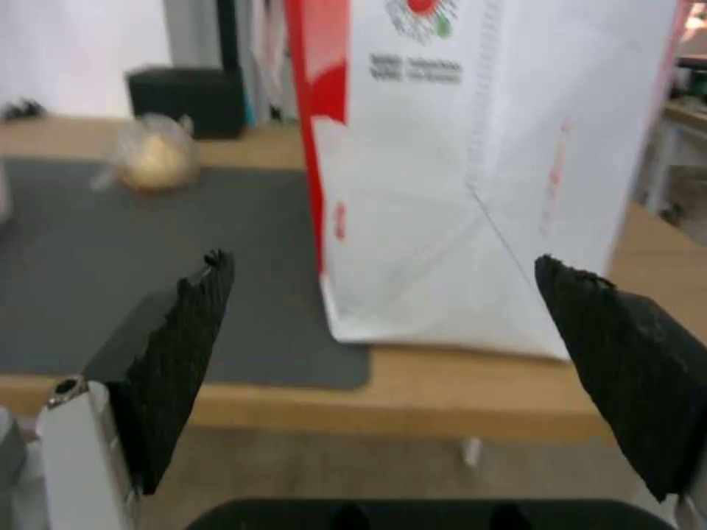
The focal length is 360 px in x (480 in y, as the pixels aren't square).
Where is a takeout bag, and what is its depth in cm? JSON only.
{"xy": [475, 129], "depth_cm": 23.7}
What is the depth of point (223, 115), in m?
0.722
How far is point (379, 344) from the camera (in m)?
0.309
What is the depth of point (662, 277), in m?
0.398
